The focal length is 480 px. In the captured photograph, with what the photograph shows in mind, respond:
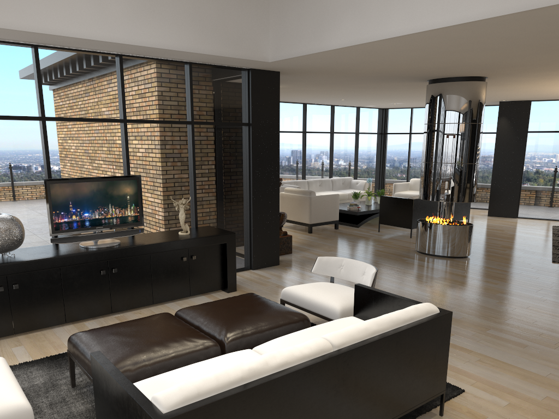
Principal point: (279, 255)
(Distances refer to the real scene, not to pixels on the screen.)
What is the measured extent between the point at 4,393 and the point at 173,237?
3.02m

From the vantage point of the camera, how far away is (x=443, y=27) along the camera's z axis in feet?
13.1

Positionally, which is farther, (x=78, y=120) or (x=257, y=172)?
(x=257, y=172)

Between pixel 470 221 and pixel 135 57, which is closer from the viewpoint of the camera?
pixel 135 57

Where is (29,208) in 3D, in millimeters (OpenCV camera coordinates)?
(-2626, -499, 5056)

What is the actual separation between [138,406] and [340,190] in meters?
11.3

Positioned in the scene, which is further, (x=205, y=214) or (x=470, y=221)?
(x=470, y=221)

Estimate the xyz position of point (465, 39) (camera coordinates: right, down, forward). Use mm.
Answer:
(1729, -2011, 4481)

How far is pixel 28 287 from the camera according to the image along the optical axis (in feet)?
14.9

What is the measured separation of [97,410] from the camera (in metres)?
2.52

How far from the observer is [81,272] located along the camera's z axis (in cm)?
482

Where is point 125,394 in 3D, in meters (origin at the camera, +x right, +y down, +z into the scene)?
(-0.68, 0.61, 2.12)

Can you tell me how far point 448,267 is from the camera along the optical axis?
7.15 meters

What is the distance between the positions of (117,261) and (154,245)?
41 centimetres

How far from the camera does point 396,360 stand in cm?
280

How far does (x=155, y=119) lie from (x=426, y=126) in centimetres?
423

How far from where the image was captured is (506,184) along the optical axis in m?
11.6

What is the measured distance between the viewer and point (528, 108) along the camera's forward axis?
11.1 meters

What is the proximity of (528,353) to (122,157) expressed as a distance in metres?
4.67

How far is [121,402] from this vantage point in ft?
7.17

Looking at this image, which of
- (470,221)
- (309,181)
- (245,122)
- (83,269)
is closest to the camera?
(83,269)

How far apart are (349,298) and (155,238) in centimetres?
239

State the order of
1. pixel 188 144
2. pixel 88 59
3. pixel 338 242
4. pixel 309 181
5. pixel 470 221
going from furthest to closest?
pixel 309 181, pixel 470 221, pixel 338 242, pixel 188 144, pixel 88 59
